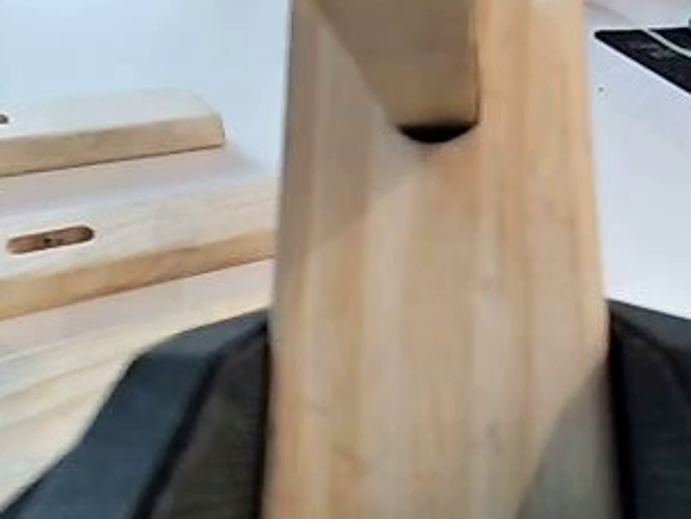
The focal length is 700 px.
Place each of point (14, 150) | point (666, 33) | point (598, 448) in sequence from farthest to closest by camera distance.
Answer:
point (666, 33) → point (14, 150) → point (598, 448)

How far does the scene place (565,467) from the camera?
0.075 metres

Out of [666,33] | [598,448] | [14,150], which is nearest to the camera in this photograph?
[598,448]

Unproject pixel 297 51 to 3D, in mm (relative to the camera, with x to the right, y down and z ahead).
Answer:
(-6, -29, 100)

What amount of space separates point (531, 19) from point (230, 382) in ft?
0.200

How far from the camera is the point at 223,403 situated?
7.2 centimetres

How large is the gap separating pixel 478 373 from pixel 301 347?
0.070 ft

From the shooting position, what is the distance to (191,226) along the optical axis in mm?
297

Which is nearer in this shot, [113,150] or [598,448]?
[598,448]

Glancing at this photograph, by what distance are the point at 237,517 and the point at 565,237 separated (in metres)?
0.050

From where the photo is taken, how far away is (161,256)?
0.939 feet

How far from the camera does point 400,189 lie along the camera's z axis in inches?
3.51

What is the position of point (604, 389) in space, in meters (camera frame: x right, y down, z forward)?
(0.030, 0.015, 0.078)

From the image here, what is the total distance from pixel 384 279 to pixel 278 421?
21 millimetres

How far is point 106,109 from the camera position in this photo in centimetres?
35.9

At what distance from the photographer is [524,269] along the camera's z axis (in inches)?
3.25

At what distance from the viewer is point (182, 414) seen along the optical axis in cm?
6.7

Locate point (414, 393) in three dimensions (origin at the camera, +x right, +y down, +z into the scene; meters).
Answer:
(0.008, 0.016, 0.081)

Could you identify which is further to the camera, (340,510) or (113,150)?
(113,150)

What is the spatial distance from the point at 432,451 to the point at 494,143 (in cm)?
3.9

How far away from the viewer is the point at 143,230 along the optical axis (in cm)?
29.0

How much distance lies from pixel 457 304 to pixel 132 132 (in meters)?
0.302
